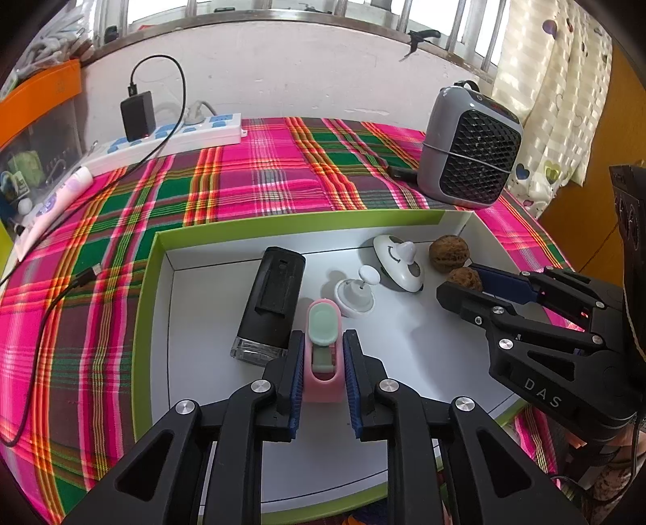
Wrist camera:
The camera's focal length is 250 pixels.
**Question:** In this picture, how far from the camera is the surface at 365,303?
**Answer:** 135 millimetres

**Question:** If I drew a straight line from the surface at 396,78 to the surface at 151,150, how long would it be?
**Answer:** 481 millimetres

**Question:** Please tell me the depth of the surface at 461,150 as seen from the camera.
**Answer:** 190 millimetres

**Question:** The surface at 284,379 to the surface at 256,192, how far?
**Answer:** 178 millimetres

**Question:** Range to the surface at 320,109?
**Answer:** 423 millimetres

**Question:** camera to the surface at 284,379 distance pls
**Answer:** 80 millimetres

